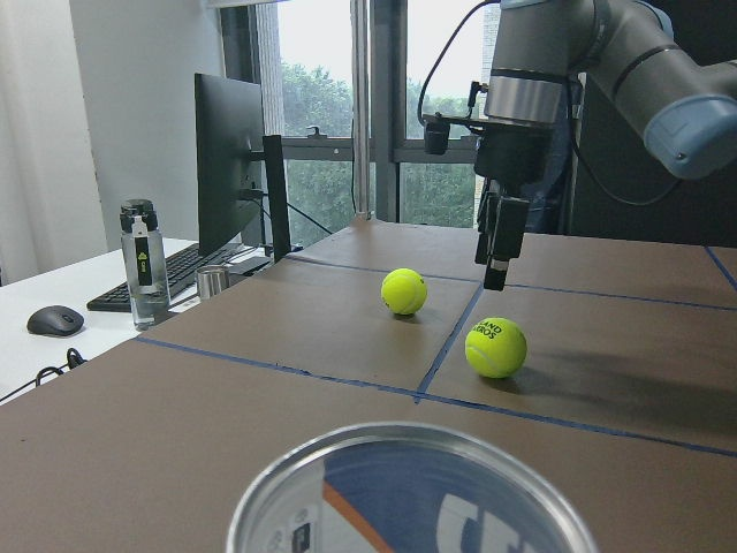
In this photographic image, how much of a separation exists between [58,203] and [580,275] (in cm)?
214.1

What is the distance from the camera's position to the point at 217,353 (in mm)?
676

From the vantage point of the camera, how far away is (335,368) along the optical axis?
0.64 m

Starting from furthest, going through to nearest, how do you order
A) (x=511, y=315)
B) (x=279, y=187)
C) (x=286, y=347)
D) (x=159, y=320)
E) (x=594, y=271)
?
1. (x=279, y=187)
2. (x=594, y=271)
3. (x=159, y=320)
4. (x=511, y=315)
5. (x=286, y=347)

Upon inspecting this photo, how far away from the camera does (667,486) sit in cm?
43.2

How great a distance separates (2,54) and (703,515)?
103.19 inches

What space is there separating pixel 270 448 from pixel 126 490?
121mm

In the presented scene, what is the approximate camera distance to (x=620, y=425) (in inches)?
20.30

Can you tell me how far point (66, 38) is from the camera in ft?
6.58

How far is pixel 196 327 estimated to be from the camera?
2.468 ft

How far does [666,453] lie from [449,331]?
0.31m

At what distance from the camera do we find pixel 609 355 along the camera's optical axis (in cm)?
65.8

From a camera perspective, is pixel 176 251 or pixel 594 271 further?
pixel 176 251

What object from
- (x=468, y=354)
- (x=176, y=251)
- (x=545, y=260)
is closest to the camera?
(x=468, y=354)

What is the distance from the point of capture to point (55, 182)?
2.21m

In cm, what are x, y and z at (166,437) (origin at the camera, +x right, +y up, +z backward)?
(-19.1, -14.9, -50.5)

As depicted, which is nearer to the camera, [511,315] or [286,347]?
[286,347]

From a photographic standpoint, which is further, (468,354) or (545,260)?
(545,260)

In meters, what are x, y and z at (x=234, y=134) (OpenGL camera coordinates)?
(-0.274, 0.296, -1.090)

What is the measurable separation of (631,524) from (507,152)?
33.9 centimetres

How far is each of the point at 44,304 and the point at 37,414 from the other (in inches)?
26.33

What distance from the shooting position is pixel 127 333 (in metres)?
0.98

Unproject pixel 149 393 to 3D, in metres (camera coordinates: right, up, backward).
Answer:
(-0.239, -0.124, -0.581)
